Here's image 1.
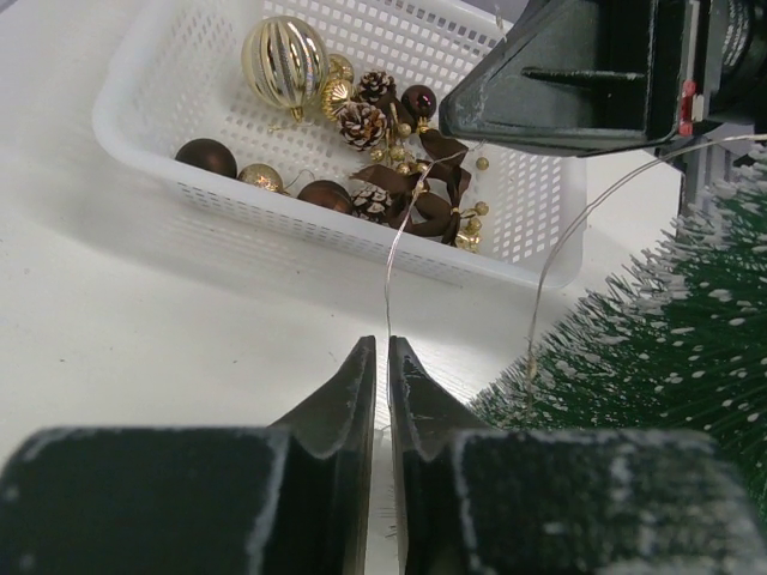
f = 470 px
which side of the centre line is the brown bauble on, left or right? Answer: left
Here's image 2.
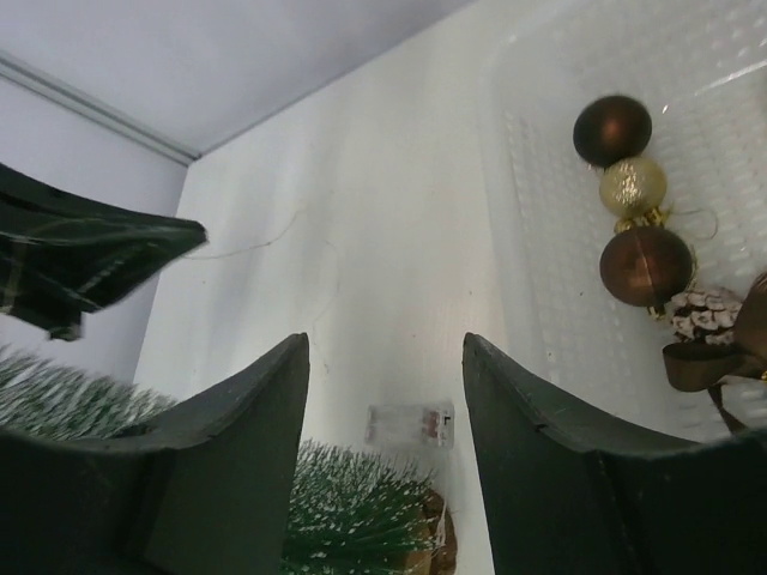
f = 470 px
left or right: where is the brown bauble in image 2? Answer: right
